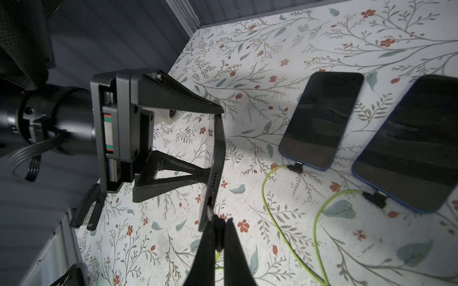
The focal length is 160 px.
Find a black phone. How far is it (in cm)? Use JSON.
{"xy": [310, 140], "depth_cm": 23.0}
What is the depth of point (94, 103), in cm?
11.4
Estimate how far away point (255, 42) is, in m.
0.394
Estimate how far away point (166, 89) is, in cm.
12.1
